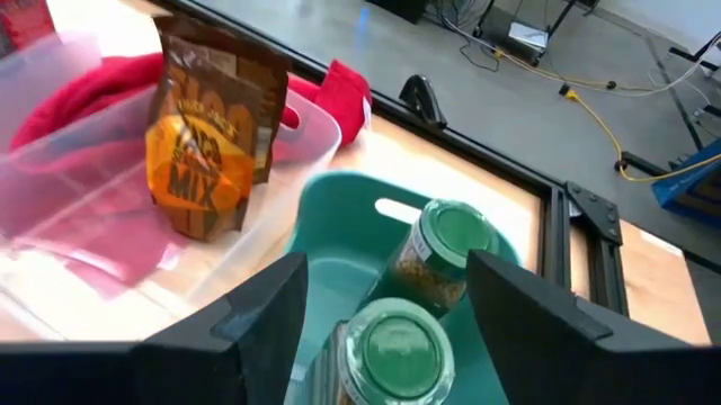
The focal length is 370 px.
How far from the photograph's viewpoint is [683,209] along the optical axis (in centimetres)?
212.9

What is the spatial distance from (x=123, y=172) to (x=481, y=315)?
0.28 m

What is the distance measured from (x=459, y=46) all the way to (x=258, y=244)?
8.992 feet

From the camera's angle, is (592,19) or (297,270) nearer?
(297,270)

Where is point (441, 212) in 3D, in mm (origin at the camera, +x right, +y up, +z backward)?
(44, -5, -195)

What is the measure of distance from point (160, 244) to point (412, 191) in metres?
0.18

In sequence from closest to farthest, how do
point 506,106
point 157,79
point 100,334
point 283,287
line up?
point 283,287 → point 100,334 → point 157,79 → point 506,106

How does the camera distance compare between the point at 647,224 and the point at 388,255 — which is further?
the point at 647,224

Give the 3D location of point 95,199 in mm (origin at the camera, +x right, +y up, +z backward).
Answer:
(-187, 2, -258)

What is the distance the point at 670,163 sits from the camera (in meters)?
2.48

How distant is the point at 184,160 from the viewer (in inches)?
8.70

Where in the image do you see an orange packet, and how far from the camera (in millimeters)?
(214, 106), 200 millimeters

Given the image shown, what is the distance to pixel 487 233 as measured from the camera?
19.5 centimetres

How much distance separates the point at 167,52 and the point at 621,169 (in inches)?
104.75

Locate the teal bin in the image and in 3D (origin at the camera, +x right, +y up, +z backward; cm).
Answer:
[338,208], at (-1.3, -0.5, -25.1)

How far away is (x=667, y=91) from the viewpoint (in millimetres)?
3324

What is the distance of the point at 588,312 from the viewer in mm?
66

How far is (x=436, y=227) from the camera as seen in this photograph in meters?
0.19

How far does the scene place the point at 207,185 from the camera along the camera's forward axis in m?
0.22
